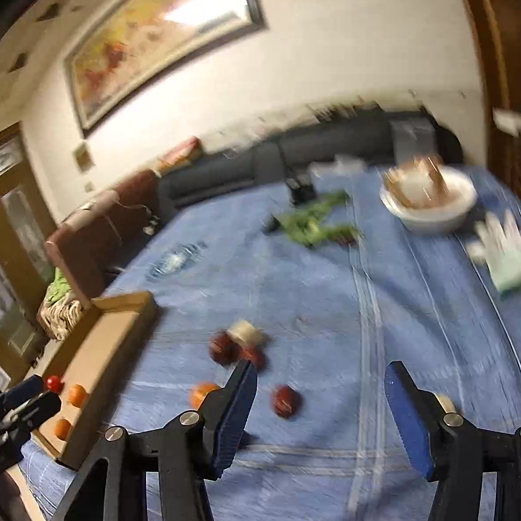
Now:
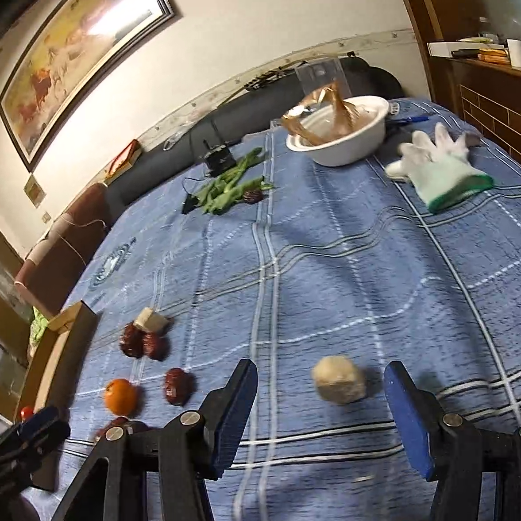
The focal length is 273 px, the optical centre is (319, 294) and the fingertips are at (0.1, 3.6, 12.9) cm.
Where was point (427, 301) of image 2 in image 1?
[499, 368]
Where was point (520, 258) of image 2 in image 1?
out of view
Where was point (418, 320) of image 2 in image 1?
[491, 380]
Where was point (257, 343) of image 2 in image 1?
[367, 378]
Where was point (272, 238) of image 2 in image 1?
[372, 289]
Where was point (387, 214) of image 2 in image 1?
[470, 292]
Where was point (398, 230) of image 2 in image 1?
[479, 308]
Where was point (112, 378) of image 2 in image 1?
[195, 380]
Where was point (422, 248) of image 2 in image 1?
[496, 327]
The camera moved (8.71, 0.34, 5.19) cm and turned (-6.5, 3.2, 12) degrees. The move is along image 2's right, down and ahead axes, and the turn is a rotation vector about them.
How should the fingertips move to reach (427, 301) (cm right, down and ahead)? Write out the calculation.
Match in image 1: (499, 368)
Lens distortion: too large to triangulate
Estimated depth: about 14.9 cm
Right of the camera: about 6.3 cm
Down from the camera: about 0.4 cm
From the fingertips = (right, down, depth) - fingertips = (6.3, 0.4, 14.9) - (0.1, 3.6, 12.9) = (6.2, -3.2, 2.0) cm
Between the fingers? no
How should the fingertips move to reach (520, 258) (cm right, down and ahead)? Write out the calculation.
Match in image 1: out of view, so can't triangulate
Estimated depth: about 15.3 cm
Right of the camera: about 14.2 cm
Down from the camera: about -2.6 cm
From the fingertips = (right, down, depth) - fingertips = (14.2, -2.6, 15.3) - (0.1, 3.6, 12.9) = (14.1, -6.2, 2.4) cm
Between the fingers? no
